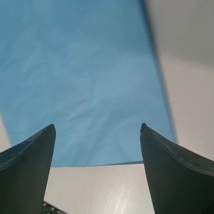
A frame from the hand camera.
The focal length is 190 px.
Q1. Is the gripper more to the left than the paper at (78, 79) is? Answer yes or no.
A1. No

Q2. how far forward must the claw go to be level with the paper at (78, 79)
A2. 11.0 cm

